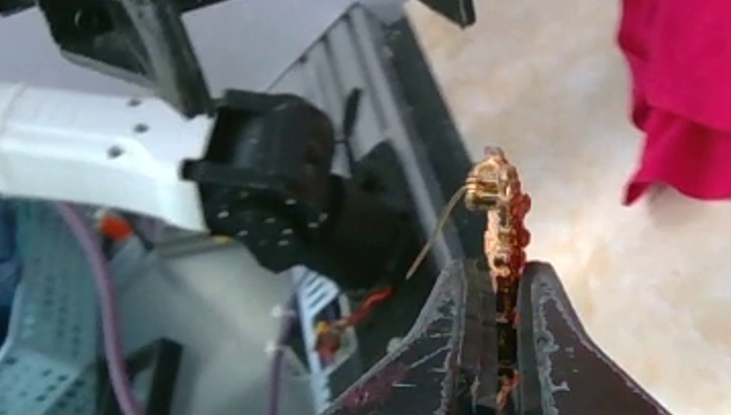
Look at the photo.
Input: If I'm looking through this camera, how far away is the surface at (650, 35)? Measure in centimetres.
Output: 49.1 centimetres.
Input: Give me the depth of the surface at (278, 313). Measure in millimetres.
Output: 670 millimetres.
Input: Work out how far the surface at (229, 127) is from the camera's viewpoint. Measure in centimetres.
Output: 52.3 centimetres.
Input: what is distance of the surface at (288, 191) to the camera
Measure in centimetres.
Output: 50.6 centimetres.
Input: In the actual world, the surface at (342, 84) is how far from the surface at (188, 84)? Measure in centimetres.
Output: 56.8 centimetres.
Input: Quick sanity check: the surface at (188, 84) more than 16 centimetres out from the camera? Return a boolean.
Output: True
